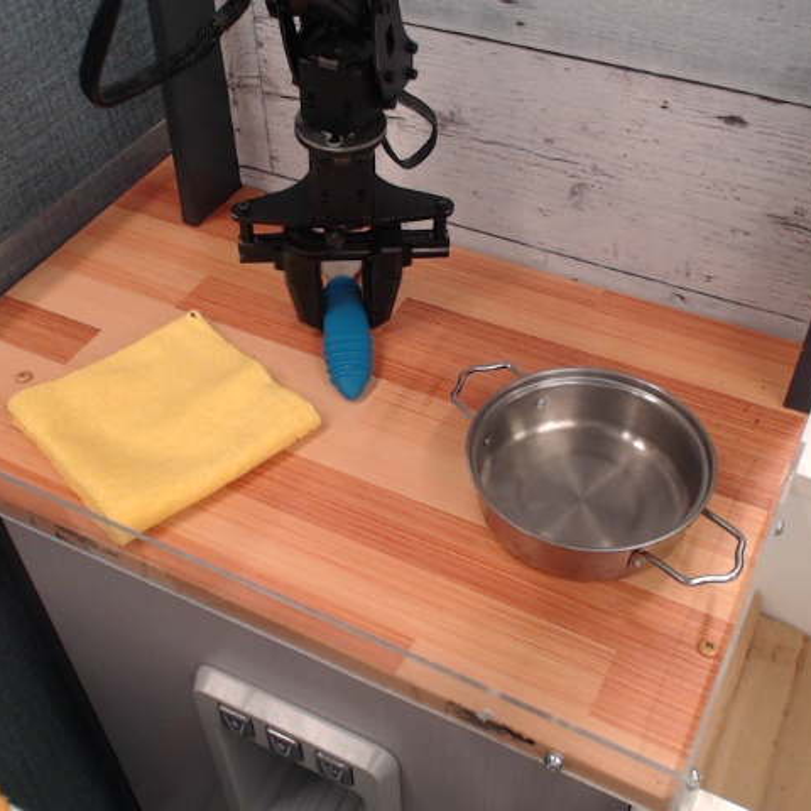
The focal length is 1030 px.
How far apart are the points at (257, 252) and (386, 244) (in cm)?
6.1
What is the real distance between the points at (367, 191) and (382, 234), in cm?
3.7
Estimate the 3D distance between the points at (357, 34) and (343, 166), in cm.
5.5
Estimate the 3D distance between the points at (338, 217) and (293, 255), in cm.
2.9
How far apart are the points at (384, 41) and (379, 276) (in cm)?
12.0
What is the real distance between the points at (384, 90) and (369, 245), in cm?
8.7
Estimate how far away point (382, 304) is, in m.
0.508
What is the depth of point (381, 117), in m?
0.448
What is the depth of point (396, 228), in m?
0.486
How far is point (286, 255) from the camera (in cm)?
48.1
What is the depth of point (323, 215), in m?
0.468
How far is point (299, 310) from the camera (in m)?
0.507
